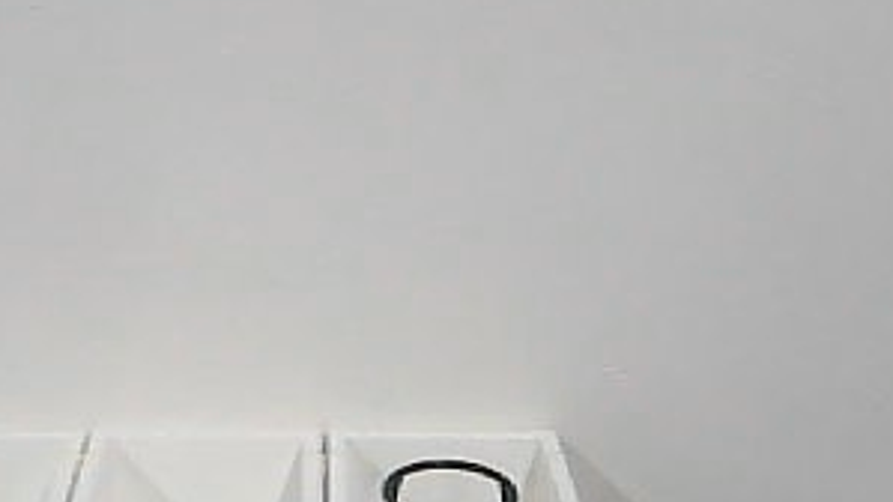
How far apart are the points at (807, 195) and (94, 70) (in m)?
0.452
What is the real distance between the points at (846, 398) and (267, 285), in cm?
39.7
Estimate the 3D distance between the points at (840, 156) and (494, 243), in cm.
22.3
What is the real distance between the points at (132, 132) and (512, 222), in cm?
24.3
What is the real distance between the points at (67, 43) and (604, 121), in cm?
33.1
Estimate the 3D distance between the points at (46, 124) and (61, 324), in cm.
12.9
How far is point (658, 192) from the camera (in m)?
0.922
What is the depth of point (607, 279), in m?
0.944
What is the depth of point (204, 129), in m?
0.910
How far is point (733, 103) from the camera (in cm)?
90.7
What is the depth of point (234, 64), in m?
0.891
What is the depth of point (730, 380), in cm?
97.4
